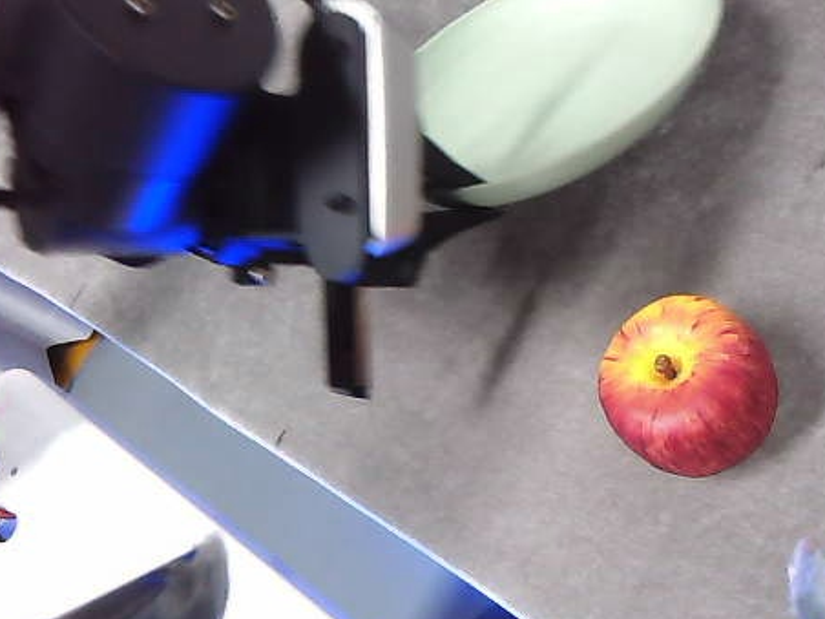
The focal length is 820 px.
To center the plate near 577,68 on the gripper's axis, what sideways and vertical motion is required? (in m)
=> To line the gripper up with the plate near 577,68 in its own frame, it should move 0.031 m right and 0.080 m up.
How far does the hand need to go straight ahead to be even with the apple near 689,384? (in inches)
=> The axial distance from the jaws to the apple near 689,384 is 7.1 in.
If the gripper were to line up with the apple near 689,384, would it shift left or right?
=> From the hand's current position, the apple near 689,384 is to the right.
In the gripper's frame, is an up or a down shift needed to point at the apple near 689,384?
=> In the gripper's frame, pointing straight at the apple near 689,384 requires the gripper to move down.
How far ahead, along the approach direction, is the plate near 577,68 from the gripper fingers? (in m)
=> For the fingertips to be even with the plate near 577,68, the arm must advance 0.325 m.
